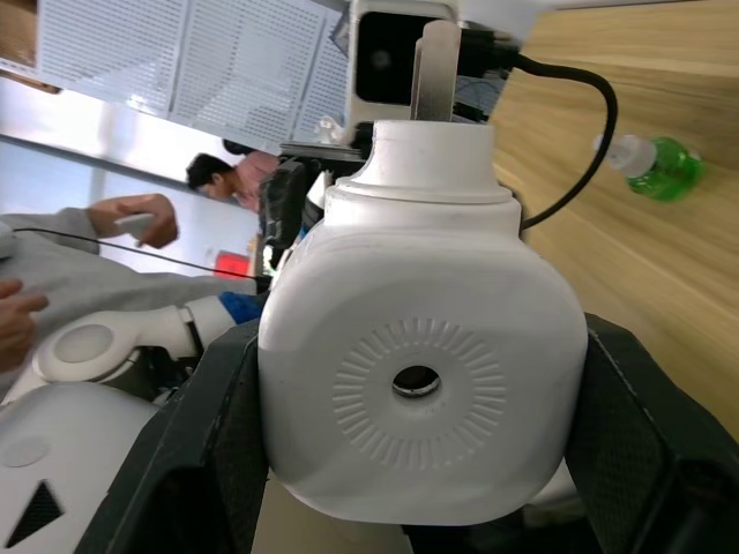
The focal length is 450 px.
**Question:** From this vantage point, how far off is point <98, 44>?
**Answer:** 137.3 centimeters, roughly.

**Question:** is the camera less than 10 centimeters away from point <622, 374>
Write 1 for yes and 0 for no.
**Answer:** 1

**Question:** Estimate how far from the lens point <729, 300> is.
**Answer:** About 30.0 centimeters from the camera.

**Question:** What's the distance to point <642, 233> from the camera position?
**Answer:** 37.7 centimeters.

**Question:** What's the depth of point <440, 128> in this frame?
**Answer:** Maybe 7.1 centimeters.

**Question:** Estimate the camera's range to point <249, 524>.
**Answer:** It's about 7.3 centimeters away.

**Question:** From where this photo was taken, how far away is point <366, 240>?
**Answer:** The camera is 7.3 centimeters from point <366, 240>.

